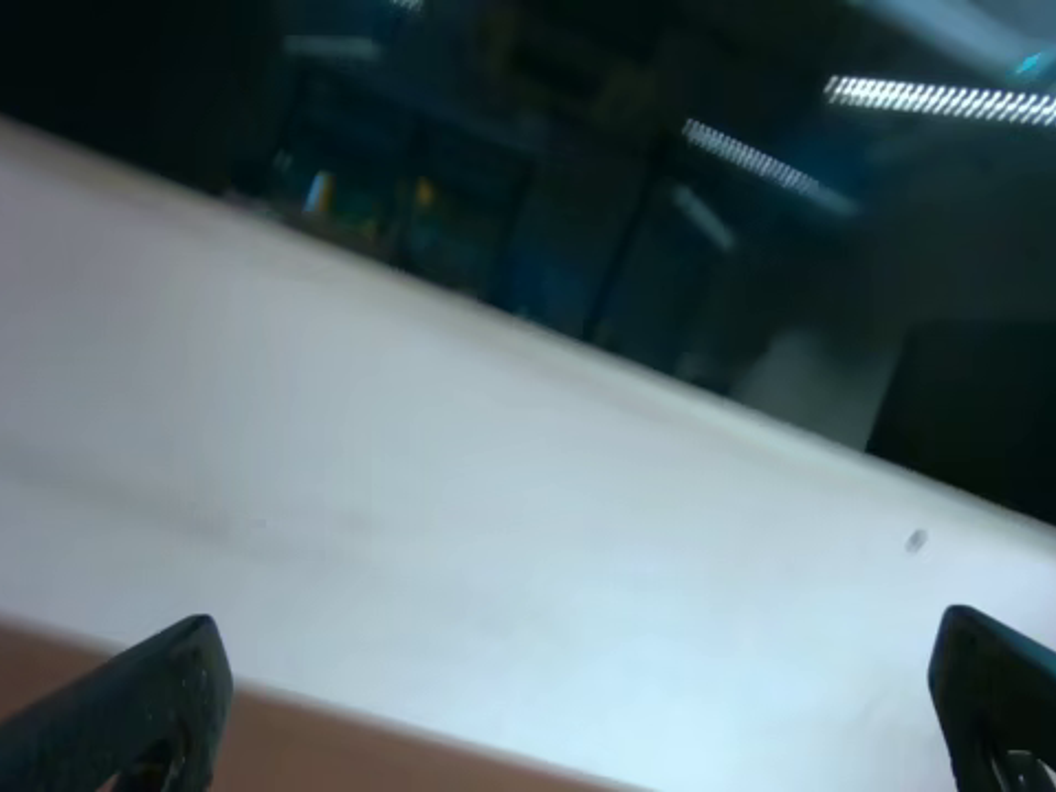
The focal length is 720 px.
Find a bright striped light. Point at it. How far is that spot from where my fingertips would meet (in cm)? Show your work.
Where the fingertips would meet: pixel (577, 650), depth ~ 9.5 cm
Bright striped light: pixel (707, 139), depth ~ 64.2 cm
Ahead = object depth - fingertip depth = 64.2 - 9.5 = 54.7 cm
Right of the fingertips ~ 11.1 cm
Down from the fingertips ~ -26.6 cm
Total distance = sqrt(ahead**2 + right**2 + down**2) = sqrt(54.7**2 + 11.1**2 + (-26.6)**2) = 61.8 cm
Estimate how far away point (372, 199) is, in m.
0.609
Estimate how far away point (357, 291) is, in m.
0.624
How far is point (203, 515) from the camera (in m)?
0.620
